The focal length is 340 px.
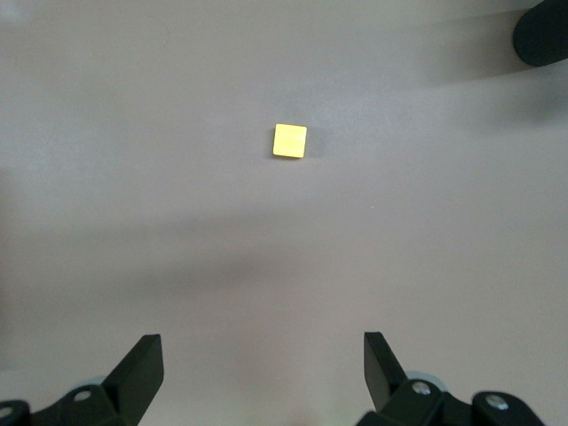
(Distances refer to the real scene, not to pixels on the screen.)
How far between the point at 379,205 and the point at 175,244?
378 millimetres

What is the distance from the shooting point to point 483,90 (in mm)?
583

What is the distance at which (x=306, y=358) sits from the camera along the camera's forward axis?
0.664m

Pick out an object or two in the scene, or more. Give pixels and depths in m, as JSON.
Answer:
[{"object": "block", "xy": [290, 140], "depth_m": 0.561}]

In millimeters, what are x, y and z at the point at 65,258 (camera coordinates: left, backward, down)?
(413, -637, 83)

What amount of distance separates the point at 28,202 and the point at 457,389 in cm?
88.8

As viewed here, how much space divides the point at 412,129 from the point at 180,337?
57.6cm

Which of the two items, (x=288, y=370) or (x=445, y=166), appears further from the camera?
(x=288, y=370)

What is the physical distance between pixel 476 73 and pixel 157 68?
21.36 inches

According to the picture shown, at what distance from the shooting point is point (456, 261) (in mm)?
631

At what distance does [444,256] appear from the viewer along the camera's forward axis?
0.629 meters

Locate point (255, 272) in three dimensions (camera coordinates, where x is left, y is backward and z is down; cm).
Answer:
(5.8, -63.7, 10.7)

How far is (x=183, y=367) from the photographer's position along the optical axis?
669mm

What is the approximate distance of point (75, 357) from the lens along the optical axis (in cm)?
66.8

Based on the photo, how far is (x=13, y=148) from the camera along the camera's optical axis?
60.5 centimetres

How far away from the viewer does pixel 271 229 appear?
2.049 feet

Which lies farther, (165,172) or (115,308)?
(115,308)
